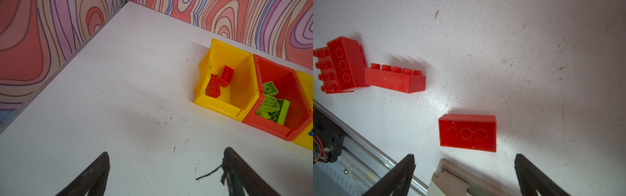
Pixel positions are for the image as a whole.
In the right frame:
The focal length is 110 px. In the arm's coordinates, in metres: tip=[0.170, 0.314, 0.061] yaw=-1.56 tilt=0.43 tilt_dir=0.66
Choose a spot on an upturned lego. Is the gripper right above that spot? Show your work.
Upturned lego: pixel (467, 134)
Where the gripper would land: (469, 143)
Error right in the image ≈ -0.003 m
Error up in the image ≈ 0.010 m
Image right, in the arm's axes = (cos(yaw), sin(yaw)) = (cos(-1.56), sin(-1.56)) = (0.011, -1.000)
Image up, in the arm's axes = (-sin(yaw), cos(yaw)) = (1.000, 0.011)
Move = error right * image right + error up * image up = -0.003 * (0.011, -1.000) + 0.010 * (1.000, 0.011) = (0.010, 0.003) m
Goal = tip + move = (0.170, 0.314) + (0.010, 0.003) = (0.180, 0.317) m
Distance to move = sqrt(0.010^2 + 0.003^2) = 0.010 m
Lined up (within 0.02 m)? 0.010 < 0.02, so yes
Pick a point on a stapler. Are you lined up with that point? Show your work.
Stapler: pixel (451, 183)
Where the gripper would land: (469, 143)
Error right in the image ≈ -0.023 m
Error up in the image ≈ -0.054 m
Image right, in the arm's axes = (cos(yaw), sin(yaw)) = (cos(-1.56), sin(-1.56)) = (0.011, -1.000)
Image up, in the arm's axes = (-sin(yaw), cos(yaw)) = (1.000, 0.011)
Move = error right * image right + error up * image up = -0.023 * (0.011, -1.000) + (-0.054) * (1.000, 0.011) = (-0.054, 0.022) m
Goal = tip + move = (0.170, 0.314) + (-0.054, 0.022) = (0.116, 0.336) m
Distance to move = sqrt((-0.054)^2 + 0.022^2) = 0.058 m
Lined up (within 0.02 m)? 0.058 >= 0.02, so no
